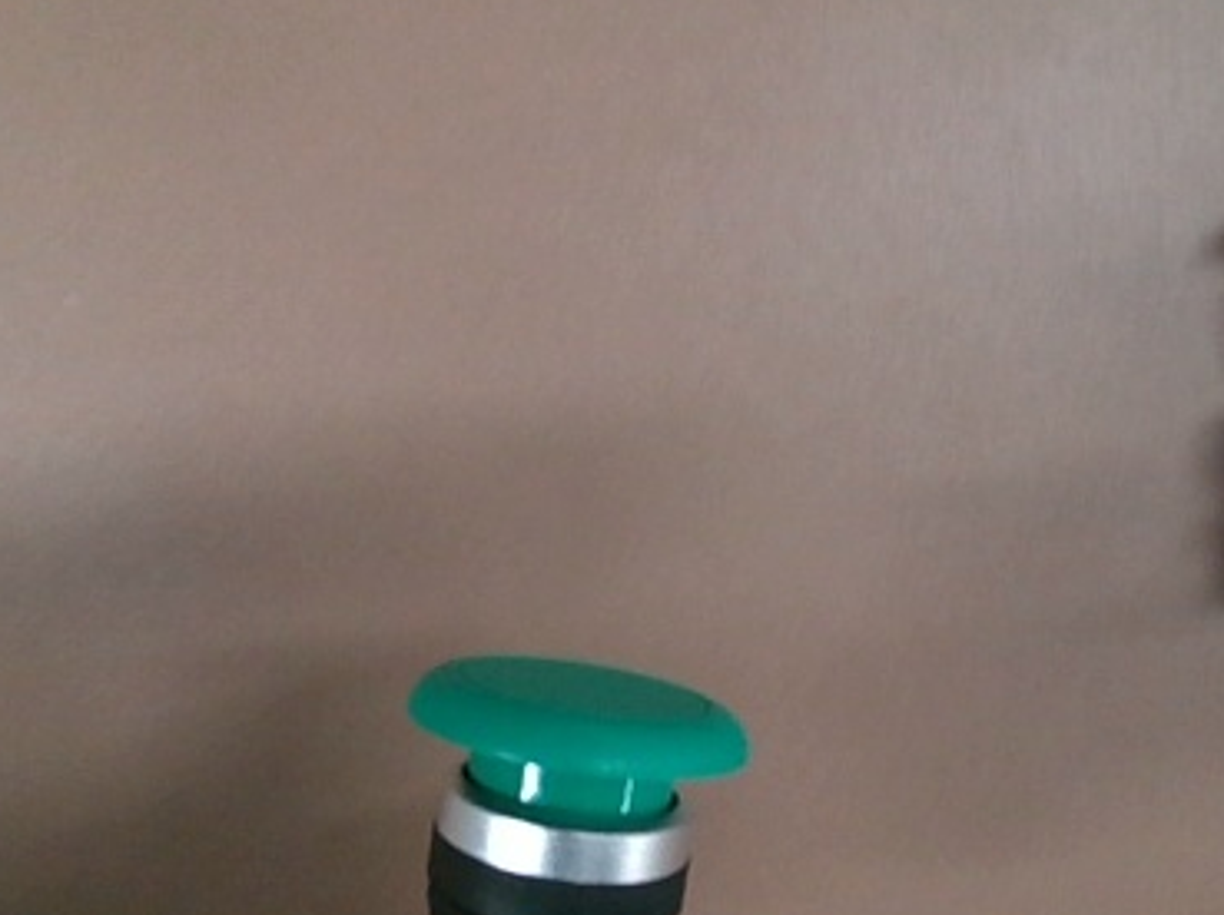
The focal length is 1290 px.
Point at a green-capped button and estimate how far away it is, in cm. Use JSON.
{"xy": [578, 740], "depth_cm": 13.3}
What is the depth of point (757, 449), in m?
0.268
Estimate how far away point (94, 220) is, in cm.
26.2
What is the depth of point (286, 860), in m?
0.282
